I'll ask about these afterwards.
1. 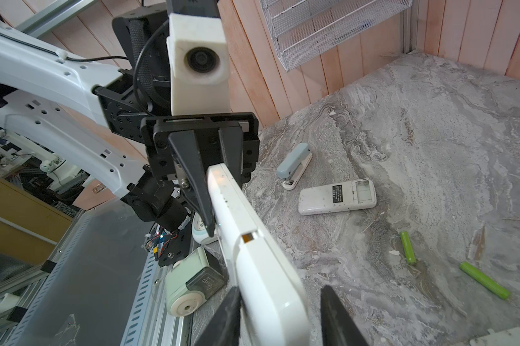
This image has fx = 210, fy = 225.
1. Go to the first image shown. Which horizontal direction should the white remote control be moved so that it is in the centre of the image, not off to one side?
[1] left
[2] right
[1]
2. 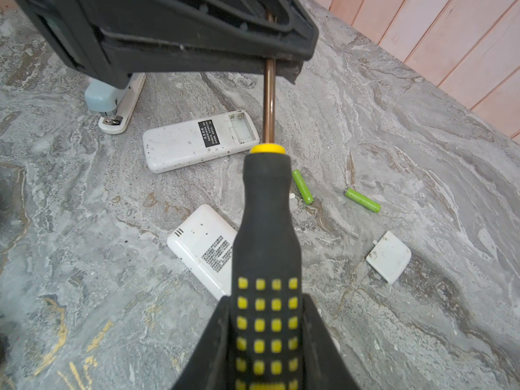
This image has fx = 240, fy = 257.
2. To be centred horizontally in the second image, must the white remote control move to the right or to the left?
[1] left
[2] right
[2]
